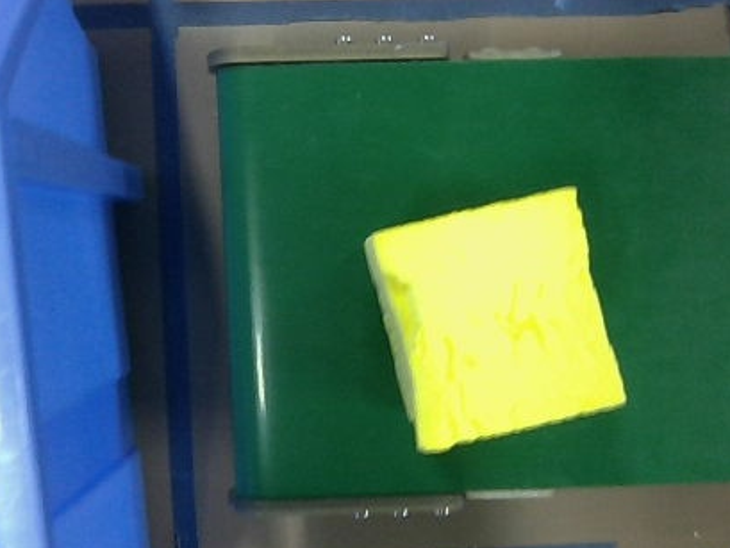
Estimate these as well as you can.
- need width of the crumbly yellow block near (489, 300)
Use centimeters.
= 6.9
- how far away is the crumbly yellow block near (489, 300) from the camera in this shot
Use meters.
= 0.269
